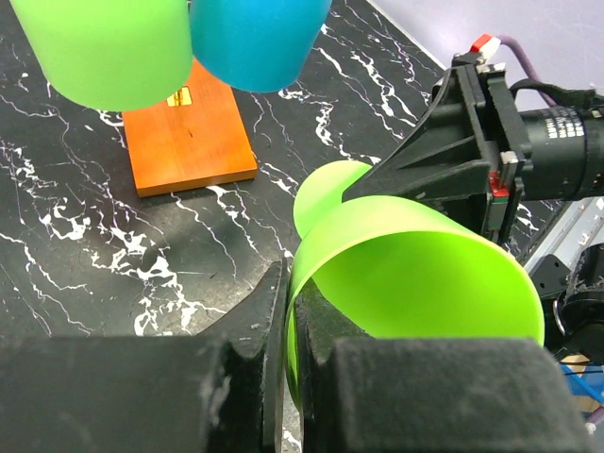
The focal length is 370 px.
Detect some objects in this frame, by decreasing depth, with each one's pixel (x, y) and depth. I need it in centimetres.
orange wooden board: [203, 142]; 38.2 cm
blue plastic cup: [252, 45]; 20.7 cm

